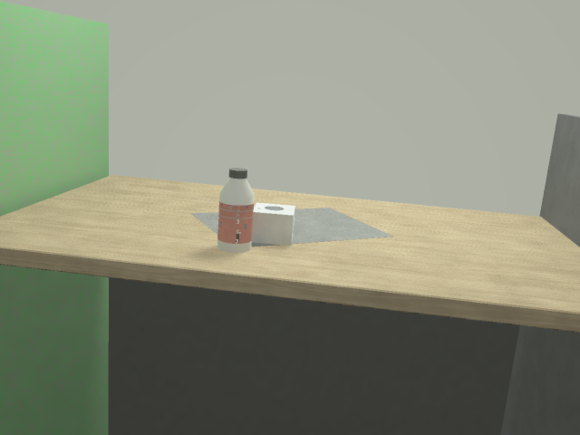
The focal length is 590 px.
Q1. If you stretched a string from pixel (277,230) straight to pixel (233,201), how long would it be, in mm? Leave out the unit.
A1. 115

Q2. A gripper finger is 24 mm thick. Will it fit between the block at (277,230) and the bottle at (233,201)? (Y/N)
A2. N

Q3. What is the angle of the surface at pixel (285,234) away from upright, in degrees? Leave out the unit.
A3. 0

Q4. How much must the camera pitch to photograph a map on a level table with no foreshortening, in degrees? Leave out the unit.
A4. 76

